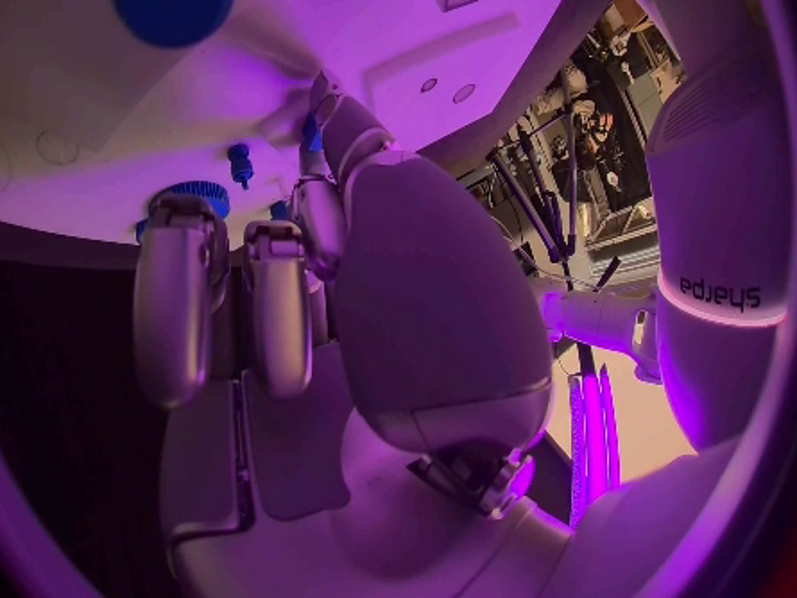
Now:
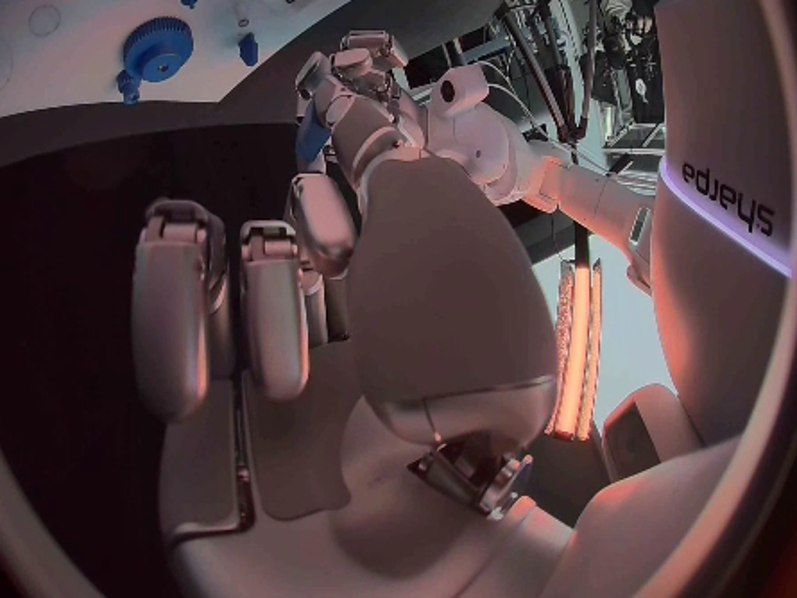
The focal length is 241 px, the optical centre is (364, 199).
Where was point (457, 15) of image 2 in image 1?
[457, 165]
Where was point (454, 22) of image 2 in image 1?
[452, 172]
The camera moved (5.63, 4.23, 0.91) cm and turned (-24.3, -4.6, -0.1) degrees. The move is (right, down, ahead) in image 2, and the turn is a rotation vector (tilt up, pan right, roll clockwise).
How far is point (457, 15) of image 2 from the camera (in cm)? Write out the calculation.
In image 1: (457, 165)
Lens distortion: too large to triangulate
Depth by eye ≈ 42.4 cm
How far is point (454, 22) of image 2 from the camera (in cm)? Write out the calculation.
In image 1: (452, 172)
Lens distortion: too large to triangulate
Depth by eye ≈ 46.0 cm
